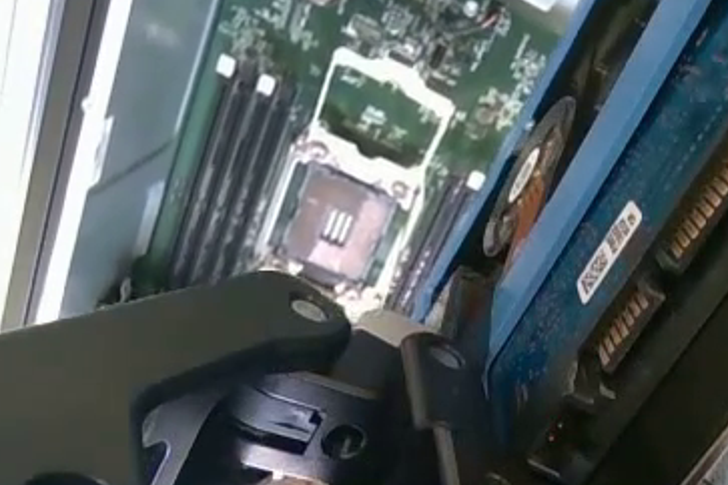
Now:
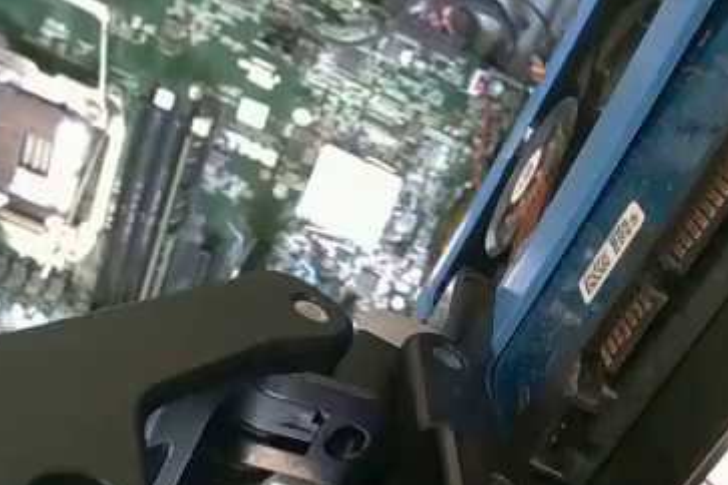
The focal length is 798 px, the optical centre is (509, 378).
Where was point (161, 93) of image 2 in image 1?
[467, 174]
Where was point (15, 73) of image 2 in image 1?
[335, 156]
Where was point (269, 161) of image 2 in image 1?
hidden
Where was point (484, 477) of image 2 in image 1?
on the gripper
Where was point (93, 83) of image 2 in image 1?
[407, 164]
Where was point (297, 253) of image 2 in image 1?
hidden
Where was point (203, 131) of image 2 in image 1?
hidden
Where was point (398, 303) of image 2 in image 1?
hidden
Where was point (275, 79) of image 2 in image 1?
hidden
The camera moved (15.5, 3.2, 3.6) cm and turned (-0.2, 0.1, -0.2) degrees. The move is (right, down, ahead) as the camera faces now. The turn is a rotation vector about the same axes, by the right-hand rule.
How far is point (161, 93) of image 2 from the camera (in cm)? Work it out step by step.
Same point in image 1: (467, 174)
Lens distortion: small
Without the rotation = (467, 174) rotated by (0.2, -0.1, 0.2) degrees = (466, 171)
Shift in x = 466 - 161 = 305 px
Pixels from centre = 466 - 509 = -43 px
Depth = (focal length * move right - pixels from centre * move ahead) / shift = (798 * 15.5 - (-43) * 3.6) / 305 = (12369 - (-154.8)) / 305 = 12523.8 / 305 = 41.1 cm
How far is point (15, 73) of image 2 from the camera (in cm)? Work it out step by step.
Same point in image 1: (335, 156)
Lens distortion: too large to triangulate
Depth: about 40.1 cm
